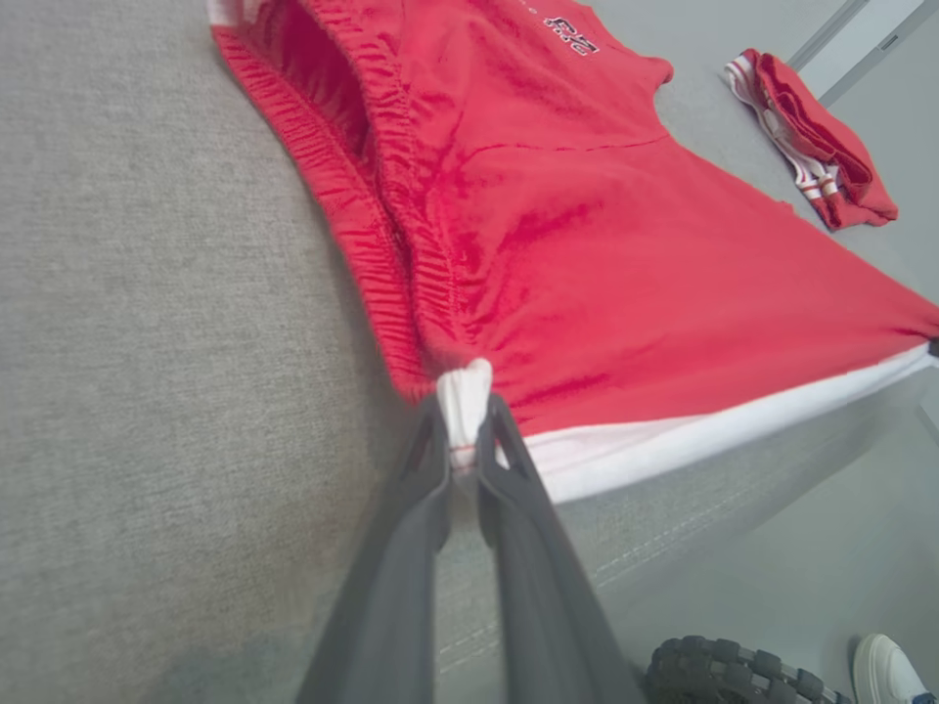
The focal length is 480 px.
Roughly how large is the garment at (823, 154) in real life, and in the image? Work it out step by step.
Physical size ≈ 19.5 cm
Edge pixels: (751, 49), (871, 224)
Size in pixels = √((871 − 751)² + (224 − 49)²) = 212 px
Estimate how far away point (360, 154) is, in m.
0.163
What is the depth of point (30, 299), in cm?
11.5
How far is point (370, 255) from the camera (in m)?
0.147
